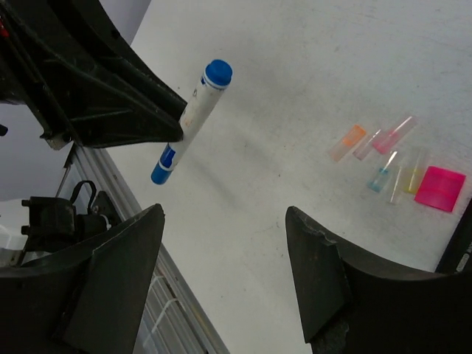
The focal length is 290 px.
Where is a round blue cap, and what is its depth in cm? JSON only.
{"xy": [218, 71], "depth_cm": 15.0}
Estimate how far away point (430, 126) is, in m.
0.245
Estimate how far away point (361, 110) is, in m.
0.286
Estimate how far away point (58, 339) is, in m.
0.068
